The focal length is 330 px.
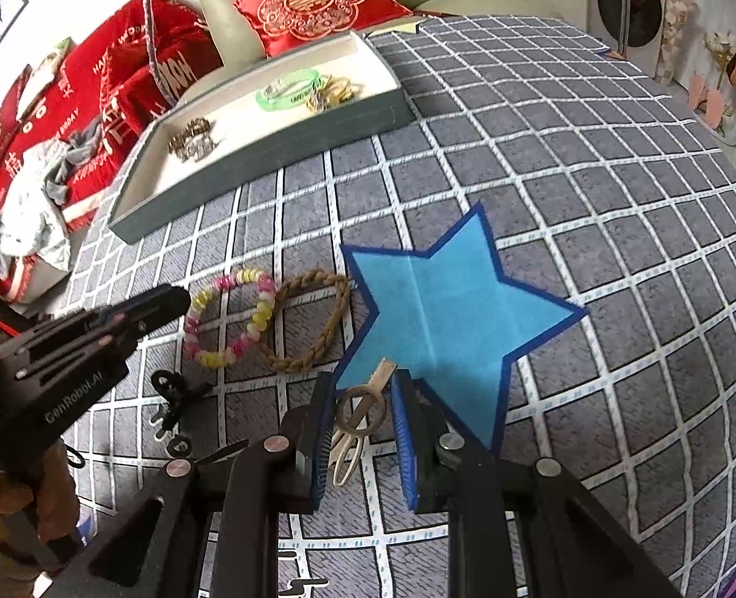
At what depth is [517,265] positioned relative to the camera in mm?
156

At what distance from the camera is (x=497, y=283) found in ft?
0.507

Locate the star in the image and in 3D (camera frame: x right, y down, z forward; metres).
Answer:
(443, 310), at (0.037, 0.006, 0.156)

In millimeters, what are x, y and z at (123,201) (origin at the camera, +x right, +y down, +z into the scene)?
(-255, -103, 256)

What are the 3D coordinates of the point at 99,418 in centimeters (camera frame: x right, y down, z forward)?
(-21.5, 9.6, 18.1)

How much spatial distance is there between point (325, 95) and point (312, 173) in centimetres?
10.7

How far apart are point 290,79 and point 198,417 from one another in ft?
1.158

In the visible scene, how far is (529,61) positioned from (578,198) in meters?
0.216

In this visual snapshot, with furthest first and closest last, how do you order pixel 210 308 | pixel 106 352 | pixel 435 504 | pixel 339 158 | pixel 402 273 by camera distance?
pixel 339 158
pixel 210 308
pixel 402 273
pixel 106 352
pixel 435 504

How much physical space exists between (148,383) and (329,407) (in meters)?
0.164

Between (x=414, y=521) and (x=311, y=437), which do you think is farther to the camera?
(x=414, y=521)

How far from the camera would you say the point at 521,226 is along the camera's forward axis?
16.5 centimetres

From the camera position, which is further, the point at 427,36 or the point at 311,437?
the point at 427,36

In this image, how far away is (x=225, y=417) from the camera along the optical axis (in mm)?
158

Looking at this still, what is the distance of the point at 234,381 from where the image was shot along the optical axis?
16.6 cm

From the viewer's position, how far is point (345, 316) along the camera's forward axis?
0.549ft

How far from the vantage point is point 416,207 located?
7.36 inches

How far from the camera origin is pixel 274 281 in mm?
188
